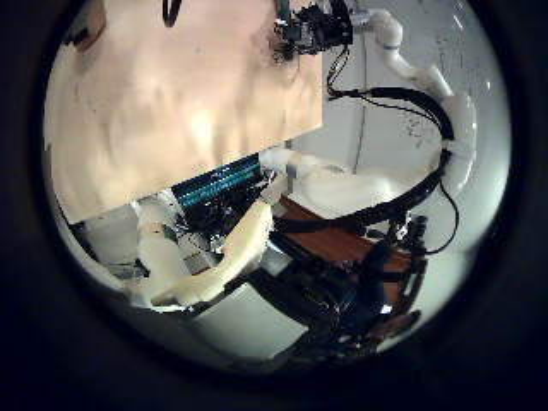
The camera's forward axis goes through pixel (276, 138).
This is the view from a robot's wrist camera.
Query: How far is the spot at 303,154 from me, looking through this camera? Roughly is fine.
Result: roughly 0.44m
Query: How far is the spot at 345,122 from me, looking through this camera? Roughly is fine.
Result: roughly 1.00m
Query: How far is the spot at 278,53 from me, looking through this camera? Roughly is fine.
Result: roughly 0.41m
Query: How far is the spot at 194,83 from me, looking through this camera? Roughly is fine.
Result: roughly 0.26m
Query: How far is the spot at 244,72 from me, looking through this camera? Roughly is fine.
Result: roughly 0.34m
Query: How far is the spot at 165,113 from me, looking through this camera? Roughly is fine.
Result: roughly 0.23m
